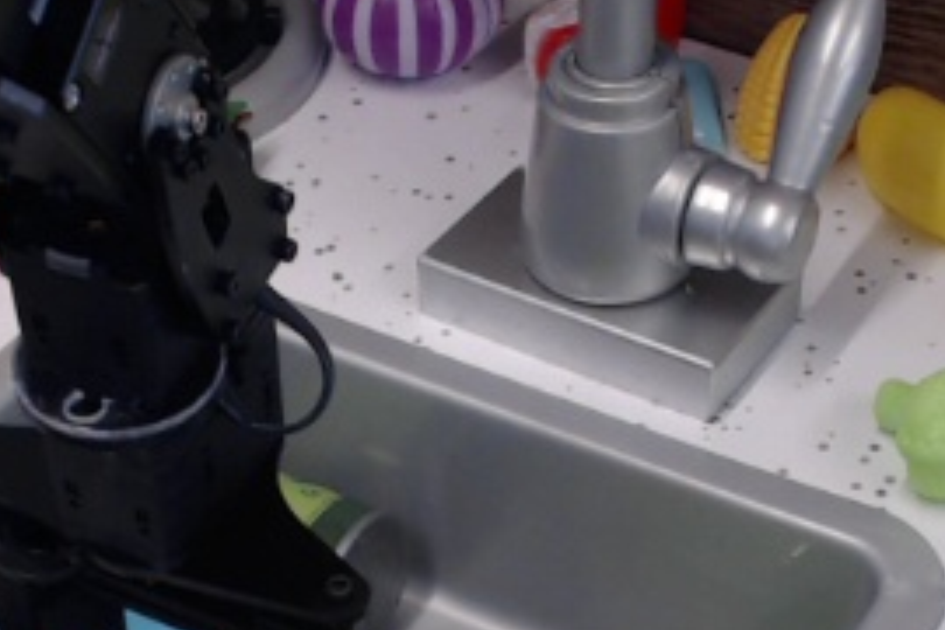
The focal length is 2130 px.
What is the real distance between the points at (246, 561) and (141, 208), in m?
0.082
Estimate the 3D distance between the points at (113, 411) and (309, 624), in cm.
7.0
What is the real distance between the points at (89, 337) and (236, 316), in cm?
2.7
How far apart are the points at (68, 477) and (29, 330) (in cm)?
4.0
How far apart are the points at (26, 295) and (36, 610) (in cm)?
9.8
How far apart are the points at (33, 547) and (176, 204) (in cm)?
12.6
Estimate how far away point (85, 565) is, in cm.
45.5
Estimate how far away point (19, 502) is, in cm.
44.2
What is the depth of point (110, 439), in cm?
39.5
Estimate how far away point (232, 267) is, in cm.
38.8
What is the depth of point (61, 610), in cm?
47.4
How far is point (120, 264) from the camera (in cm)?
37.3
